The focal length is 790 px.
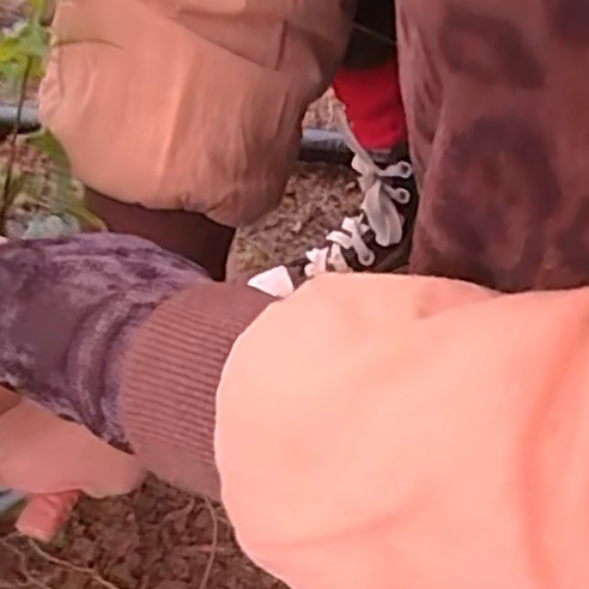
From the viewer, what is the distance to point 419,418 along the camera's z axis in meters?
0.14

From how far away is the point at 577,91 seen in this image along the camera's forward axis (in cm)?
12.2

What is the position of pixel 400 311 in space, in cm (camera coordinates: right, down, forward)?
(2.2, 0.4, 16.2)

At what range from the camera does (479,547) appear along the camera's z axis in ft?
0.43

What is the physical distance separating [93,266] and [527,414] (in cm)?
13.4

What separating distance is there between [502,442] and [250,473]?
0.180 feet

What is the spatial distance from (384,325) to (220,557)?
1.192ft

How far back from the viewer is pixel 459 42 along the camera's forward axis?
0.14 meters

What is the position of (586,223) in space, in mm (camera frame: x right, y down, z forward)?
(52, -12, 139)

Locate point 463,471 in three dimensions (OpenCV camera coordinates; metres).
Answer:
(0.031, 0.032, 0.137)

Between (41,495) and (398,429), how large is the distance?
28.1 cm

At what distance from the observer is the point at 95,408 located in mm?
211

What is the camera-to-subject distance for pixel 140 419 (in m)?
0.20

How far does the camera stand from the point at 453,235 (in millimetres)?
171

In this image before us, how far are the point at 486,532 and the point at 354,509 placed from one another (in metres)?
0.03

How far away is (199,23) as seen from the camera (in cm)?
30.9

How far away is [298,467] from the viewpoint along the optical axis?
0.15 metres
